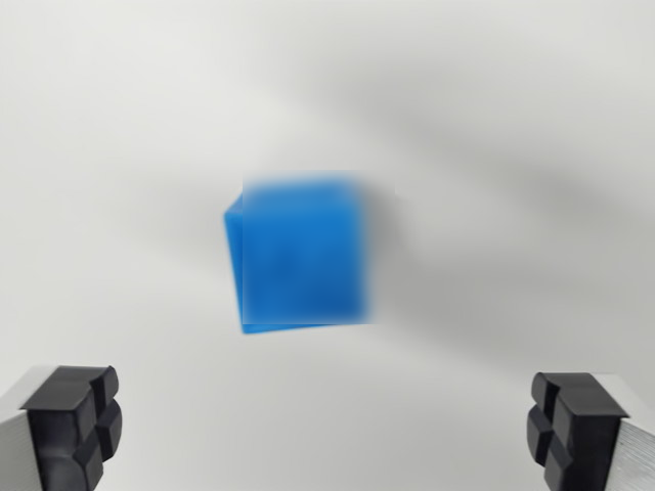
distance camera to the spot at (231,451) (centimetres)	29.5
3D dist the spot at (447,274) to the spot at (507,422) (centimetres)	9.5
the spot at (347,234) range from camera (centimetres)	20.6
estimated depth of the spot at (507,422) (centimetres)	28.9
camera range to the spot at (40,106) (centimetres)	24.2
